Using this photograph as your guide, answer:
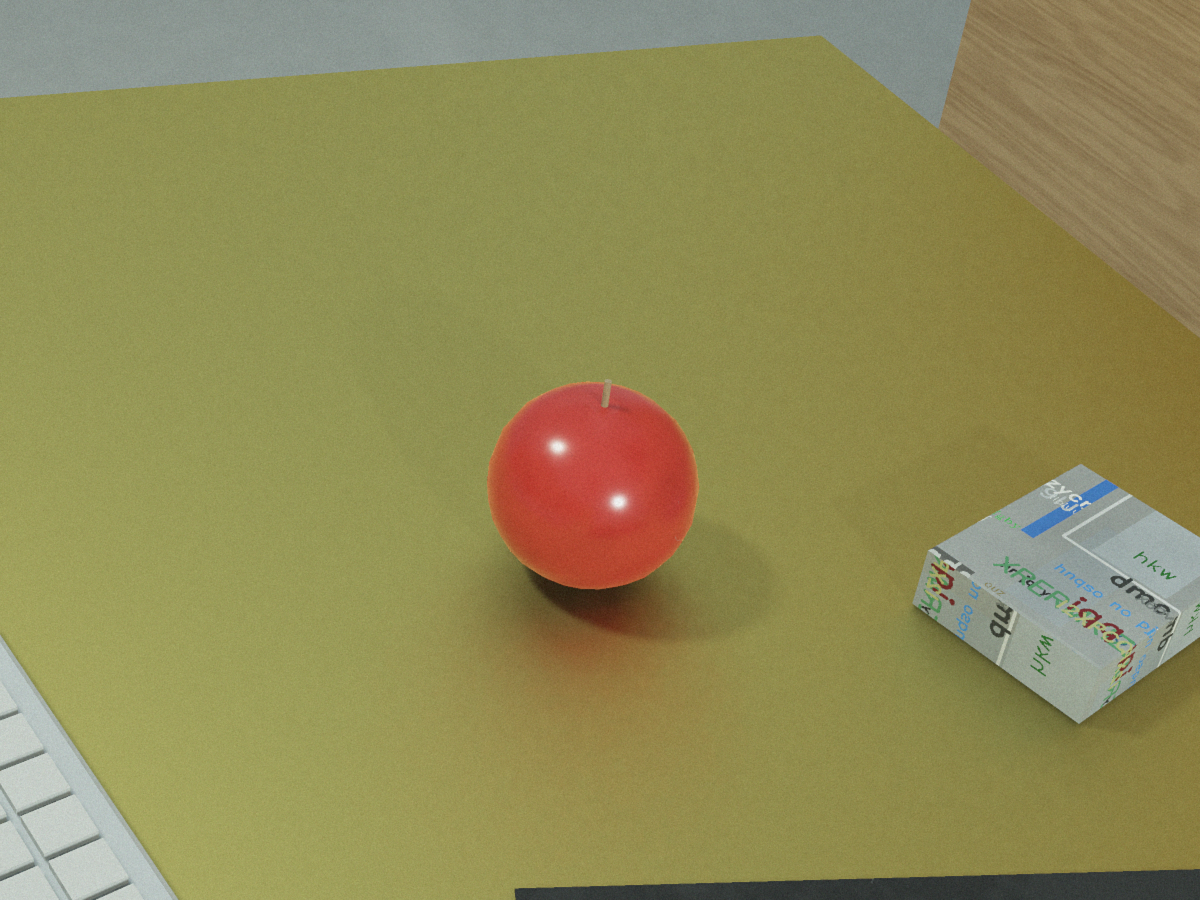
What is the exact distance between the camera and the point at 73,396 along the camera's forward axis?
0.68 m

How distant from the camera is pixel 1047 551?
2.070ft

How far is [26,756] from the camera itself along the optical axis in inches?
20.11

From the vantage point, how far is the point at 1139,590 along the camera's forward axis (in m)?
0.62

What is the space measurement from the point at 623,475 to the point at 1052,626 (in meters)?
0.16

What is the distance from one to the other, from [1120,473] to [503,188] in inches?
13.02

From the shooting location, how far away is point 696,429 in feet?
2.35

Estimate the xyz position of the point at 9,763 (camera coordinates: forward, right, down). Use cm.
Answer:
(50.8, -17.3, 9.2)

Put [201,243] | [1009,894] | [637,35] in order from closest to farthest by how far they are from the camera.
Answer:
1. [1009,894]
2. [201,243]
3. [637,35]

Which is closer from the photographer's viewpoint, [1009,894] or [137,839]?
[137,839]

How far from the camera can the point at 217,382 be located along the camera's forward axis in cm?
70.1

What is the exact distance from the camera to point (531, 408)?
23.81 inches

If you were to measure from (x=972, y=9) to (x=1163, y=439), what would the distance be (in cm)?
46.9

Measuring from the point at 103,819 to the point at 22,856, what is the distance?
0.03 meters

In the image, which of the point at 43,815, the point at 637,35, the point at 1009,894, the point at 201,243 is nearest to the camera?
the point at 43,815

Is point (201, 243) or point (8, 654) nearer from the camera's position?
point (8, 654)

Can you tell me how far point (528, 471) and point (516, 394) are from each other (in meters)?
0.14

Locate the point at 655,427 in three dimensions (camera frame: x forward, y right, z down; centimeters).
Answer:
(59.7, 1.9, -0.8)

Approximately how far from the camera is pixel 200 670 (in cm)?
56.9

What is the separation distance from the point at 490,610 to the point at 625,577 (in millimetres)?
50

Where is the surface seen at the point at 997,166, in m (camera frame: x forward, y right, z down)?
(1.129, 0.259, -0.184)

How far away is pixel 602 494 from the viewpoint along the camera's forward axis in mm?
581
